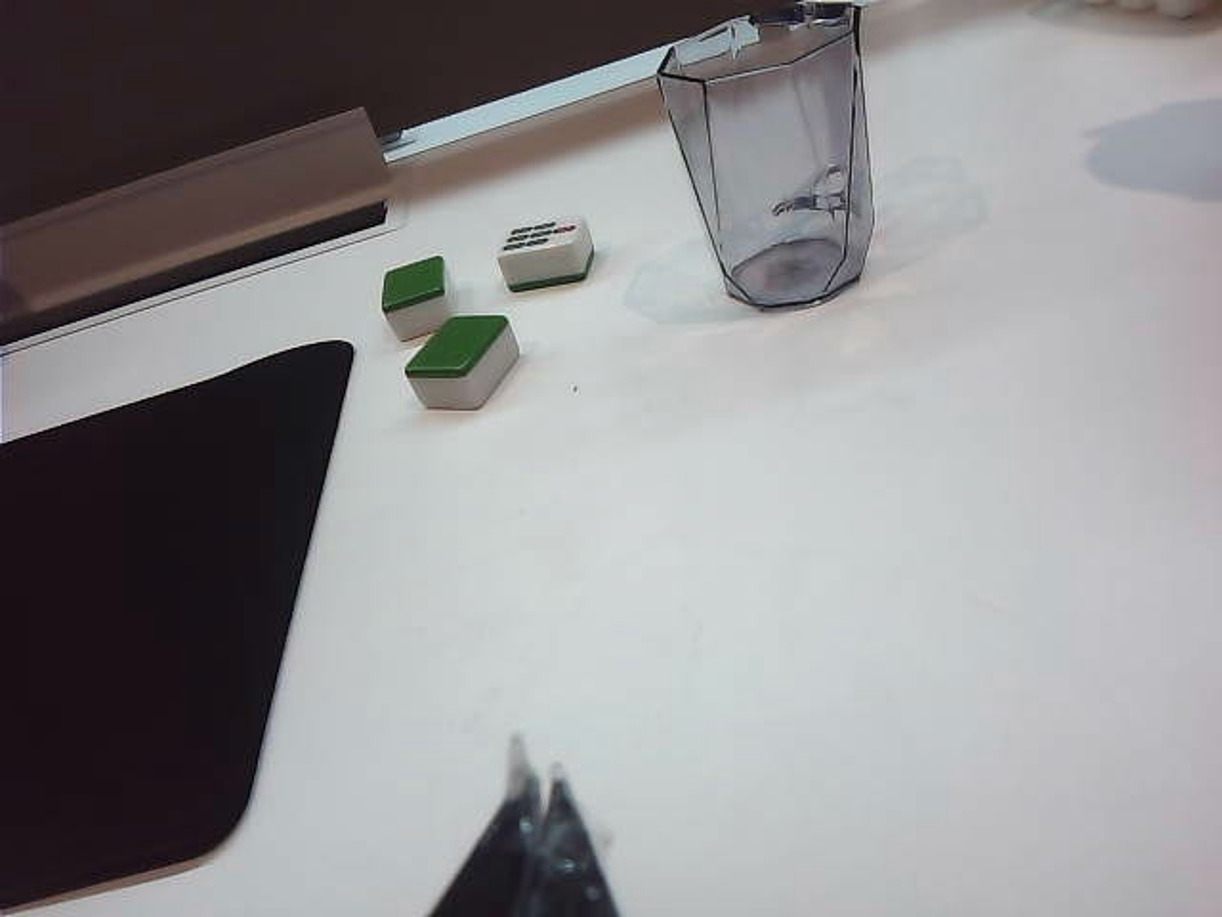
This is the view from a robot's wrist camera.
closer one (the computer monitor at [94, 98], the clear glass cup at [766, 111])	the clear glass cup
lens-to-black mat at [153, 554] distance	13.9 inches
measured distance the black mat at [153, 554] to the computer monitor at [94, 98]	17.9 inches
